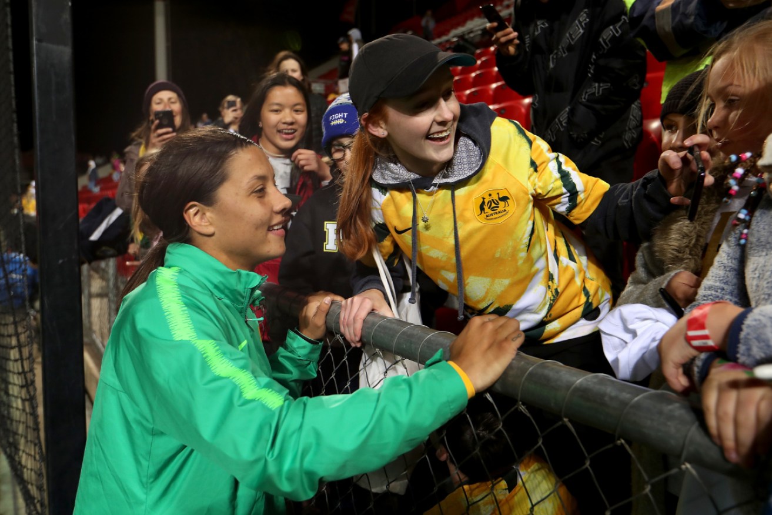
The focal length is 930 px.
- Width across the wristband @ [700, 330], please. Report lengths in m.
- about 0.03 m
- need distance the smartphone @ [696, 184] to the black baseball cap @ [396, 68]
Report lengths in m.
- about 0.64 m
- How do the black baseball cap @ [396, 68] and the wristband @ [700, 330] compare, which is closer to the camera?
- the wristband
